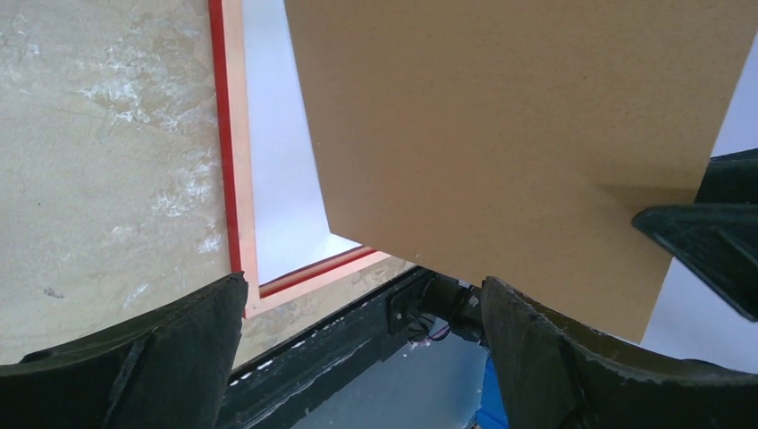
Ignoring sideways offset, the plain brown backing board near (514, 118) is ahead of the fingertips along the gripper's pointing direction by 12.7 cm.
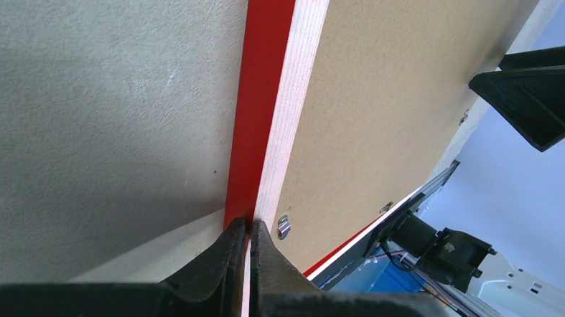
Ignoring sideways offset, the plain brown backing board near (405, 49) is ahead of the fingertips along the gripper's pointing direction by 9.8 cm.
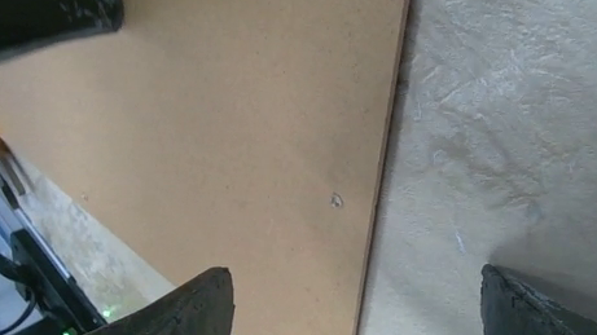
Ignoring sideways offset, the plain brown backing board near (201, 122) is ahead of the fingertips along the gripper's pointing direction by 7.6 cm.
